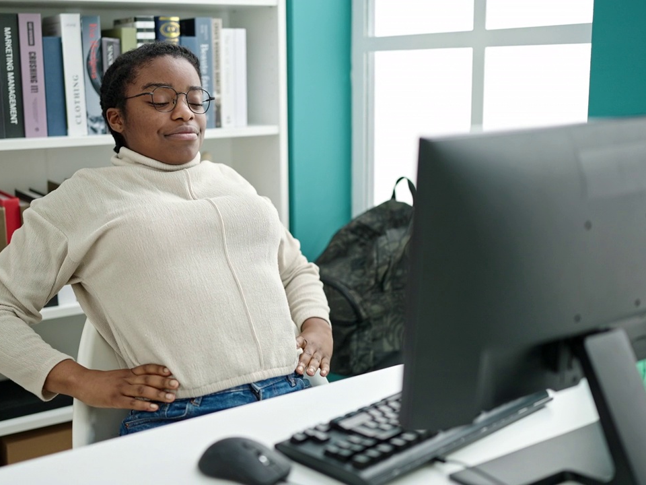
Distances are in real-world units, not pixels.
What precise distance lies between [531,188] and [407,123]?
5.89 ft

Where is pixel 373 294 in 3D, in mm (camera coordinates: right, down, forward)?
(145, 148, 2262)

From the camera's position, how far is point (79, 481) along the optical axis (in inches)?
35.9

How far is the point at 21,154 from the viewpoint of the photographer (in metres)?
2.34

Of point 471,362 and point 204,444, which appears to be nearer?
point 471,362

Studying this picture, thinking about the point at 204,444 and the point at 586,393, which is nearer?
the point at 204,444

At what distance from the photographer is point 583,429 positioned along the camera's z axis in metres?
1.07

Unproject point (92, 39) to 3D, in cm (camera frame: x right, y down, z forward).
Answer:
(-65, -57, 217)

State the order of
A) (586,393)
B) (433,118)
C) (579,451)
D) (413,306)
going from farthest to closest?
(433,118) > (586,393) > (579,451) > (413,306)

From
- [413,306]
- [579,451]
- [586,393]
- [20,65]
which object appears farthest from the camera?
[20,65]

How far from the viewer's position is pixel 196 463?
956 mm

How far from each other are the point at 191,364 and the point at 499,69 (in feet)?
4.38

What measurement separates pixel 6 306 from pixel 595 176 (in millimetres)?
1009

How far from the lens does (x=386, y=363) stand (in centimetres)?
224

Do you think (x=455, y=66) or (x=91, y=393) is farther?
(x=455, y=66)

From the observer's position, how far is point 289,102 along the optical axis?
8.46 feet

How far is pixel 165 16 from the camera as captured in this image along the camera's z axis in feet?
7.87

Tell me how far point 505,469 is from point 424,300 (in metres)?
0.29

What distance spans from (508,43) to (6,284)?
1.49 metres

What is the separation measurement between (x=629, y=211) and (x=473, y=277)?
0.22m

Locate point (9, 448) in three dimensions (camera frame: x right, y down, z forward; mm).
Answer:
(-899, 589, 2203)

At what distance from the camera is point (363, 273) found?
7.50 feet

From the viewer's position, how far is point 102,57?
7.20 ft
